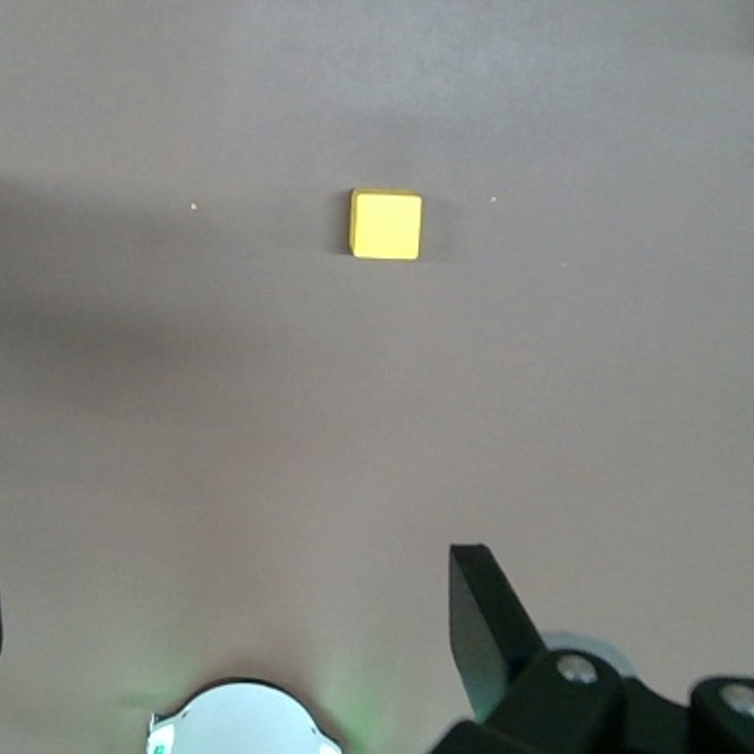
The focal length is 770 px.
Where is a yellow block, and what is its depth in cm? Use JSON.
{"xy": [385, 216], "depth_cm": 57.4}
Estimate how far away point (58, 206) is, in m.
0.637
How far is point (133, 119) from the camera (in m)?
0.618
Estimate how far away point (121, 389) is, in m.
0.672
